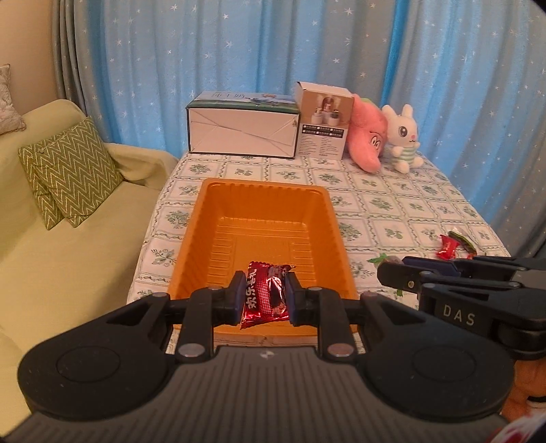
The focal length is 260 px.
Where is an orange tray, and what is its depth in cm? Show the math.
Position in the image: (205, 218)
Opposite edges: (183, 238), (341, 238)
Size in the image = 341 - 183 = 158 px
Actual size ≈ 21.7 cm
Depth = focal length · actual size / size in the image = 260 · 21.7 / 158 = 35.7 cm
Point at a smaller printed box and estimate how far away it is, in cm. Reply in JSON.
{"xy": [322, 124], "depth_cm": 61.2}
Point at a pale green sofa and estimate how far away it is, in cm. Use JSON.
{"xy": [51, 239], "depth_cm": 75.9}
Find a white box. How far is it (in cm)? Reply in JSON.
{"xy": [242, 131], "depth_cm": 60.1}
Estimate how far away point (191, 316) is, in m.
0.077
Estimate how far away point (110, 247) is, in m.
0.796
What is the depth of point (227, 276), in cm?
36.1
